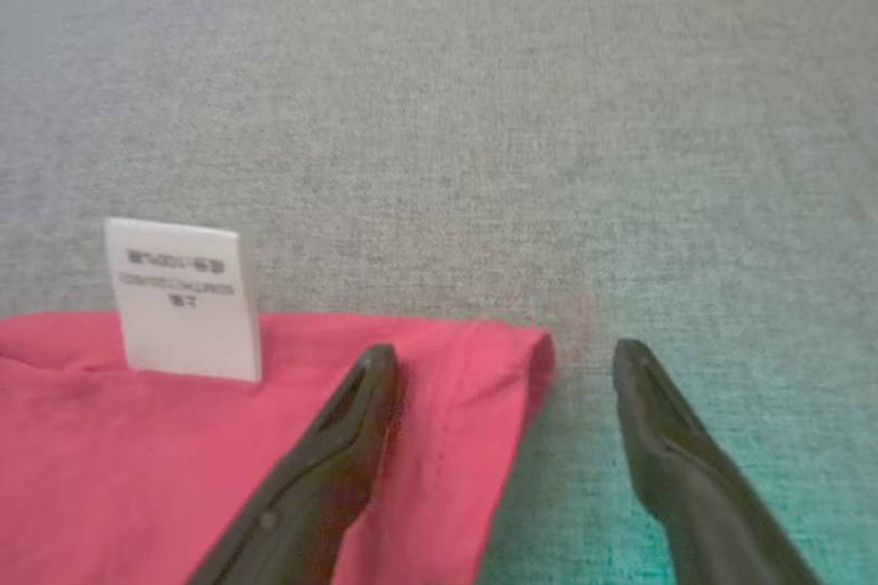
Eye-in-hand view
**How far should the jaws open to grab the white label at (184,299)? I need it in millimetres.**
Close to 26 mm.

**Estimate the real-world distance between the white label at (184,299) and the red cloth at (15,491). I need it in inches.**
Just about 2.1 in.

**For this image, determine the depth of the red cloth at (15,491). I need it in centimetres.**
10.4 cm.

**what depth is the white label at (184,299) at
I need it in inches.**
3.9 in or so.

